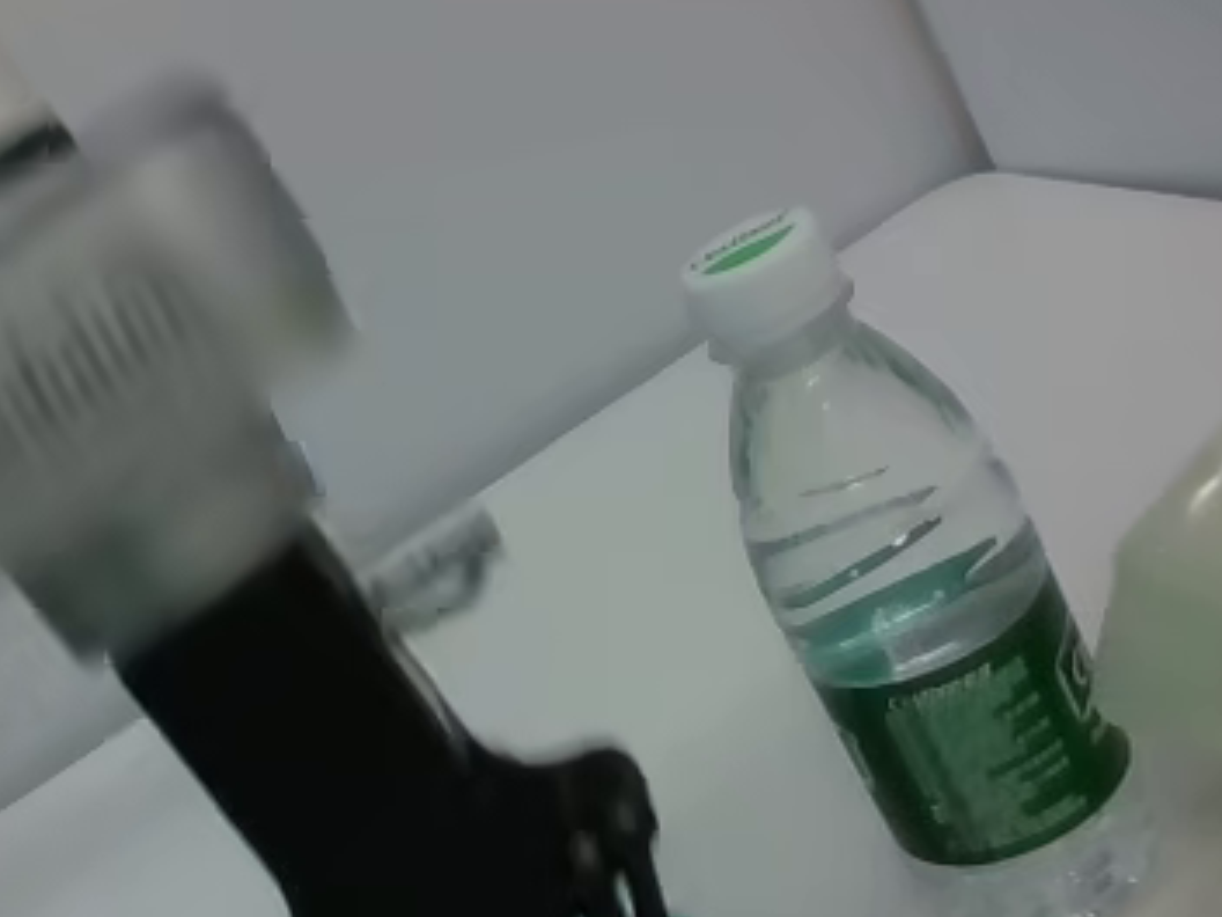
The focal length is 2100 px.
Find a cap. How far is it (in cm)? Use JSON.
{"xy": [765, 279], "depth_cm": 42.4}
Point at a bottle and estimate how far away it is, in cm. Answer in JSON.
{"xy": [911, 592], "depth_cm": 44.7}
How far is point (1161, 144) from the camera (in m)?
0.79
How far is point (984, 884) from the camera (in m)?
0.48
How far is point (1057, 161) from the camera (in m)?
0.86
